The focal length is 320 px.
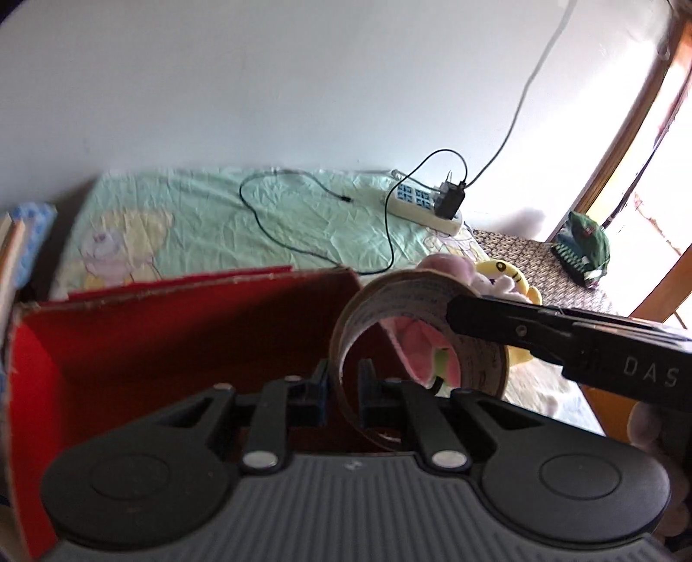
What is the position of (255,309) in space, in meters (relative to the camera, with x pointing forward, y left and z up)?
(0.261, 0.086, -0.016)

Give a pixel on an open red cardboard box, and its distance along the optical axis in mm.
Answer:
[152,337], 228 mm

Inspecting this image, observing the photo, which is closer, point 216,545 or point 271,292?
point 216,545

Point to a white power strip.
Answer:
(426, 208)

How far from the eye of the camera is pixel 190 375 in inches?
10.90

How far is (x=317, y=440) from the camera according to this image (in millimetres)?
282

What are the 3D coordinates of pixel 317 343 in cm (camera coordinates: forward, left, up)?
(33.4, 4.3, -5.7)

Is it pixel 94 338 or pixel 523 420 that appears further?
pixel 94 338

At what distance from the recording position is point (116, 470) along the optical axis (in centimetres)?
4.4

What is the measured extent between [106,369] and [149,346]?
0.058 m

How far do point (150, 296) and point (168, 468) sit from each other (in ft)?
0.637

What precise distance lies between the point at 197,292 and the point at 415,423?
20.2 centimetres

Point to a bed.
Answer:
(208, 216)

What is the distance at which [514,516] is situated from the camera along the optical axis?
40mm

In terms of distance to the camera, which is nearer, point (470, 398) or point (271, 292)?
point (470, 398)

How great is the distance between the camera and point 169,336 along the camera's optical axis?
236 mm

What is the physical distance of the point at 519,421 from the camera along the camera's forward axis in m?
0.075

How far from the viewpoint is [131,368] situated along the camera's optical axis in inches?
9.31

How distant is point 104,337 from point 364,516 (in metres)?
0.263

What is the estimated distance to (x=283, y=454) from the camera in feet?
0.200
